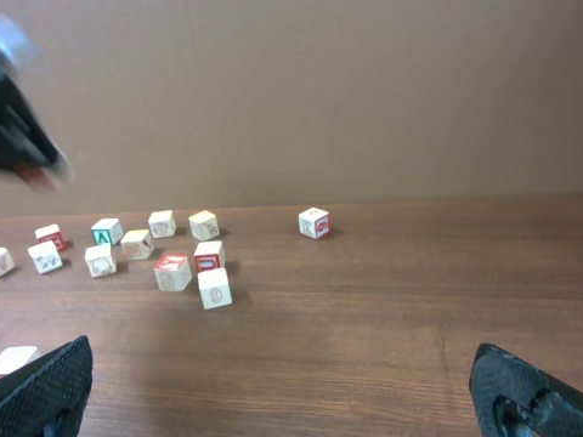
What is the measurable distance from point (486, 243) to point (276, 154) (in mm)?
319

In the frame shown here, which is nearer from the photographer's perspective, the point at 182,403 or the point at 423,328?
the point at 182,403

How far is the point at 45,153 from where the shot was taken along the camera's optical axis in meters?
0.353

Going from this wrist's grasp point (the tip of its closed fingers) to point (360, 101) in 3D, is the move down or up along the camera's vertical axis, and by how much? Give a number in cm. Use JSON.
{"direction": "up", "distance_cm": 20.2}

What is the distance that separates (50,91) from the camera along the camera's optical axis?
0.606 m

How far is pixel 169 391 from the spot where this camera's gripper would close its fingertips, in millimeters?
273

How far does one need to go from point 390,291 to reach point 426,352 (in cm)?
8.9

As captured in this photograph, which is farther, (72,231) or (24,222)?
(24,222)

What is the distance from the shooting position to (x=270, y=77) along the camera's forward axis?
0.563 meters

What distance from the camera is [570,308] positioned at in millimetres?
370

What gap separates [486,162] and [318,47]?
29.4 centimetres

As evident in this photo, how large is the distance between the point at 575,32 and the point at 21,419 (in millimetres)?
647

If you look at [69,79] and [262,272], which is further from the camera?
[69,79]

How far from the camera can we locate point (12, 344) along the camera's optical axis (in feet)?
1.295

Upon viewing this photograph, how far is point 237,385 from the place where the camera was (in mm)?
324

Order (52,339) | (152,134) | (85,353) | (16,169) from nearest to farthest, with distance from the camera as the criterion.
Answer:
(85,353)
(16,169)
(52,339)
(152,134)

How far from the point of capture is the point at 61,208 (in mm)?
703

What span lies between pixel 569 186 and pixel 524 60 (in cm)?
20.2

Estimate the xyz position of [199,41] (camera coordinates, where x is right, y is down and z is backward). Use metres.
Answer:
(-0.130, -0.250, -0.551)

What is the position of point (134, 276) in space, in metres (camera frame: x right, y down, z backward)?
(-0.198, 0.073, -0.491)

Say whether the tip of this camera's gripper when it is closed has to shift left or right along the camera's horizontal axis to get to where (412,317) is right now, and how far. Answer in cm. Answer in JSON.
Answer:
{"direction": "right", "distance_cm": 11.8}

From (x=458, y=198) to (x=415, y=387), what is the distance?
0.375m

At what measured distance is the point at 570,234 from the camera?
1.590 ft

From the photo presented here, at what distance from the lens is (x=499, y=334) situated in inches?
13.76

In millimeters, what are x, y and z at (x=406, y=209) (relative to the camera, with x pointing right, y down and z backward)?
(170, -14, -589)

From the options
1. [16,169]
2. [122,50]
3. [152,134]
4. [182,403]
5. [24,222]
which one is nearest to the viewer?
[182,403]

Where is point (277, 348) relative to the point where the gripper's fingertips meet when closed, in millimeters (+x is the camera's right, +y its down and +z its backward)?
(-10, 84, -262)
